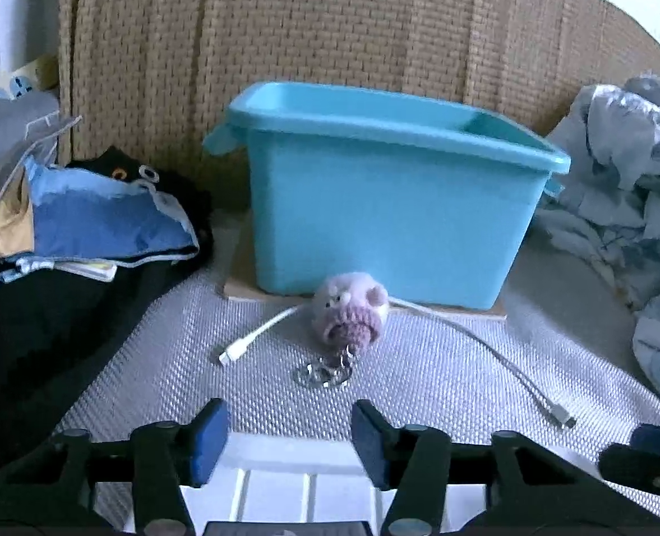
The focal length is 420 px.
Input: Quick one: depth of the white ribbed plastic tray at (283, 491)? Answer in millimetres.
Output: 180 millimetres.
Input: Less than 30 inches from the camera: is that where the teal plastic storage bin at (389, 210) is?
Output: Yes.
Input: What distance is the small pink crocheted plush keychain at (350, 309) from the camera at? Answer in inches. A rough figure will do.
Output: 11 inches.
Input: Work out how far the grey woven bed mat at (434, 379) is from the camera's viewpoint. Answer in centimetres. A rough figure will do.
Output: 28 centimetres.
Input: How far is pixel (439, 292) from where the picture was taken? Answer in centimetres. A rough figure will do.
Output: 35 centimetres.
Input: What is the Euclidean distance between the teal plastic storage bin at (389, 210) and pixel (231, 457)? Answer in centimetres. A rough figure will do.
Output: 20 centimetres.
